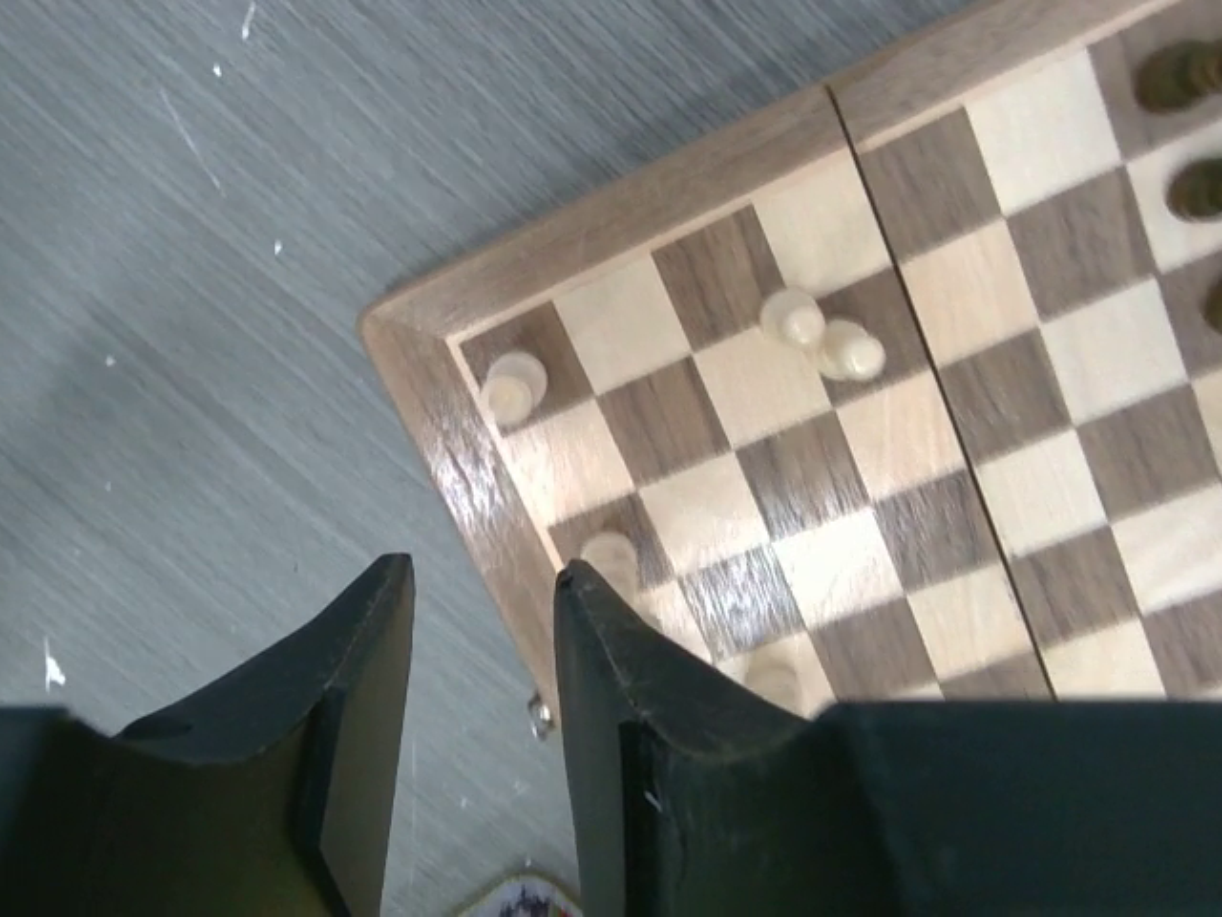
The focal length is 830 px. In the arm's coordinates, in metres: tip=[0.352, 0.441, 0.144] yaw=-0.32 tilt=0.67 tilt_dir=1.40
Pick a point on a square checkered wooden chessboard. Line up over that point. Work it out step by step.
Square checkered wooden chessboard: pixel (1058, 272)
Spot straight below the gripper: (521, 458)
Offset right in the image ≈ 0.142 m
Offset up in the image ≈ 0.055 m
Image right, in the arm's axes = (cos(yaw), sin(yaw)) = (cos(-0.32), sin(-0.32)) = (0.949, -0.315)
Image up, in the arm's axes = (-sin(yaw), cos(yaw)) = (0.315, 0.949)
Move = offset right × image right + offset up × image up = 0.142 × (0.949, -0.315) + 0.055 × (0.315, 0.949) = (0.152, 0.007) m
Target = tip + move = (0.352, 0.441) + (0.152, 0.007) = (0.504, 0.448) m
Length of the move = √(0.152² + 0.007²) = 0.152 m
Lined up already (within 0.02 m)? 0.152 ≥ 0.02, so no
